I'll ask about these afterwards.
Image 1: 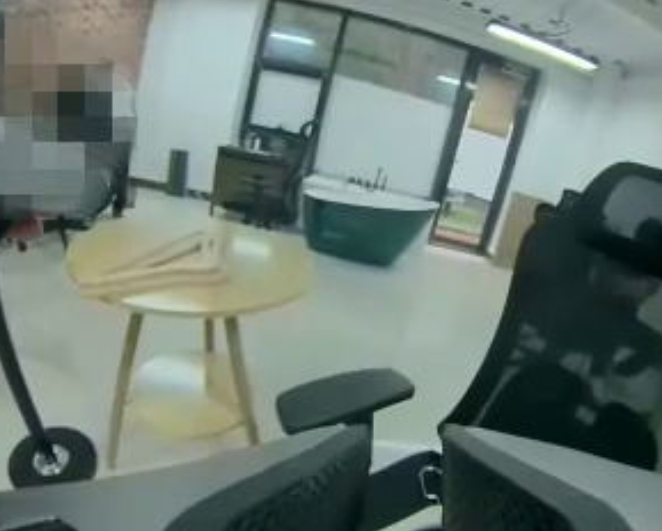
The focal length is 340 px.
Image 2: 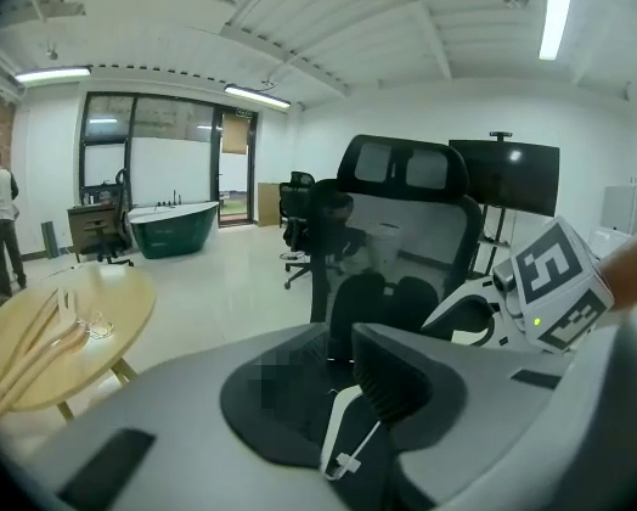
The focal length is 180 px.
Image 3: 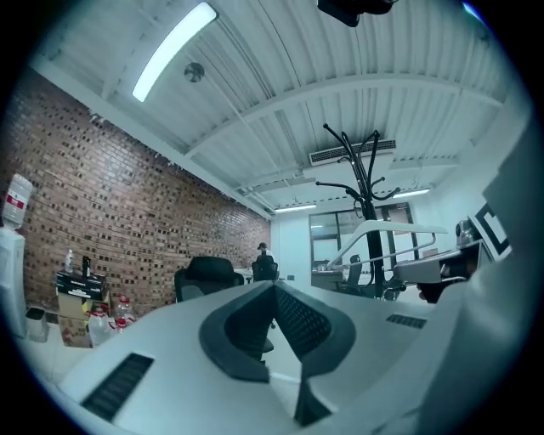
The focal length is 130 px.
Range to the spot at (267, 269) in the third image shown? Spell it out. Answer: Three hundred fifty-eight centimetres.
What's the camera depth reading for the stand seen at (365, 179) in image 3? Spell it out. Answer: Sixty-five centimetres.
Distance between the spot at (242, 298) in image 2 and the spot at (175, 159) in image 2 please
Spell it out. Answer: Four hundred eighty-two centimetres.
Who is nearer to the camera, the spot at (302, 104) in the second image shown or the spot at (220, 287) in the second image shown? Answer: The spot at (220, 287) in the second image shown.
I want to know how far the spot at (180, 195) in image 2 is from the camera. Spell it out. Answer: Four hundred sixty-five centimetres.
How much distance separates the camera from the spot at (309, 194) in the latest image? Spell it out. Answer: Five hundred fifty-eight centimetres.
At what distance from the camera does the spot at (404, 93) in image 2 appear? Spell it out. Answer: Two hundred ninety-two centimetres.
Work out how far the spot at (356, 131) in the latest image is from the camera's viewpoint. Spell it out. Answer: Two hundred thirty-nine centimetres.
